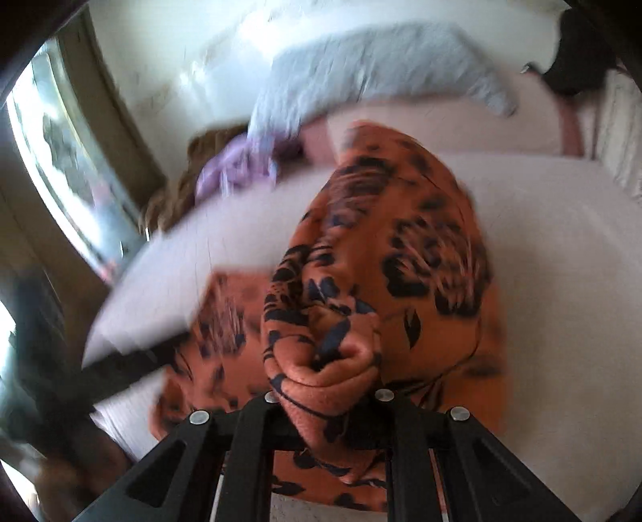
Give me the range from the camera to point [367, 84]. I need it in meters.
Around 0.395 meters.
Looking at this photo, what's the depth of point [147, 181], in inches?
Around 35.3 inches.
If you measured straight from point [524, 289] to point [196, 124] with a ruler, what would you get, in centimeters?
Around 125.6 centimeters.
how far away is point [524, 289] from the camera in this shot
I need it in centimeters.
Around 20.3 centimeters.
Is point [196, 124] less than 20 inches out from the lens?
No.
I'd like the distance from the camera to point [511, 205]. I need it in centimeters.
Around 29.1 centimeters.
